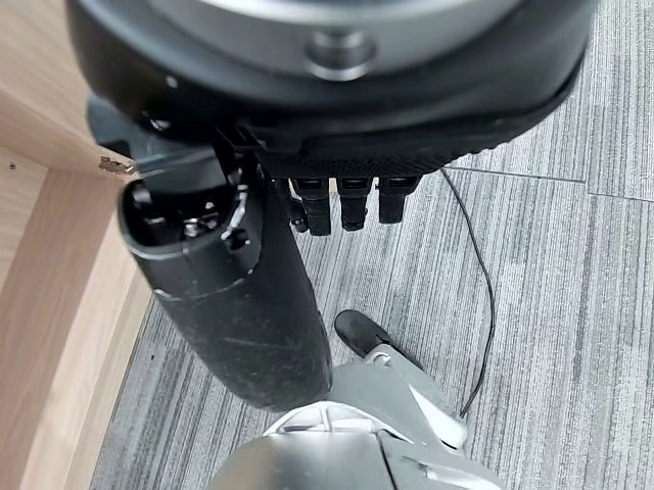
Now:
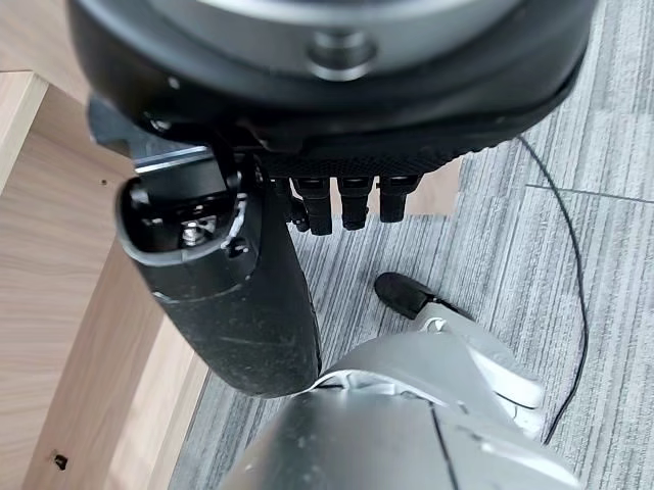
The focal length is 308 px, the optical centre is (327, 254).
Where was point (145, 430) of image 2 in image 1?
[65, 412]
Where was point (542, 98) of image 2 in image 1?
on the gripper
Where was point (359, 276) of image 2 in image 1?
hidden
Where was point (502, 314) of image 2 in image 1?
[397, 273]
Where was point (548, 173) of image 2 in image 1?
hidden
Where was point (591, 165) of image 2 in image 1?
hidden
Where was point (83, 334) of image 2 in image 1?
out of view
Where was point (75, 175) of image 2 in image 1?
out of view
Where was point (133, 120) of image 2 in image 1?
on the gripper
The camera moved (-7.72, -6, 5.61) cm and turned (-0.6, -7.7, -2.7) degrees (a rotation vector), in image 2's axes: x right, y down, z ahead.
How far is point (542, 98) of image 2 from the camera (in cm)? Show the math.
Match in image 1: it moves with the camera, so can't triangulate
Estimated depth: about 5.6 cm
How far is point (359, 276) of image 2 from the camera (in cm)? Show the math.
Match in image 1: hidden, so can't triangulate
Estimated depth: about 58.9 cm
